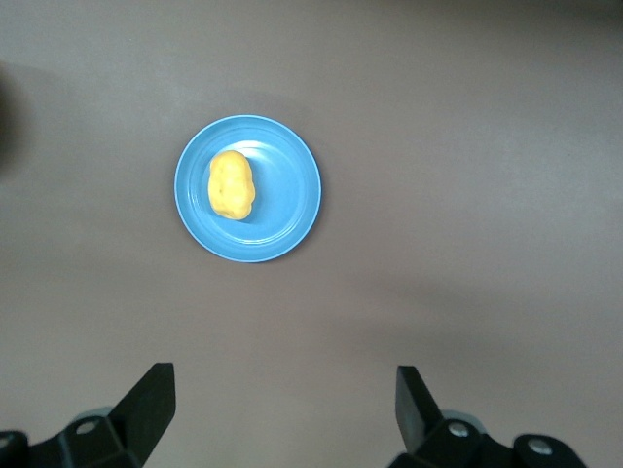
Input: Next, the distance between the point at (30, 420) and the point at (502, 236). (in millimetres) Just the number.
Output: 776
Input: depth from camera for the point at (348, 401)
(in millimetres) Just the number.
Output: 581
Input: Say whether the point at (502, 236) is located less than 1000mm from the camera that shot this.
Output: Yep.
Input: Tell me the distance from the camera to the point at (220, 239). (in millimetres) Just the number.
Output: 531
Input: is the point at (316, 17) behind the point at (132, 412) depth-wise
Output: Yep.
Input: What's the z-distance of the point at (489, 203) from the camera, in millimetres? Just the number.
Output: 535
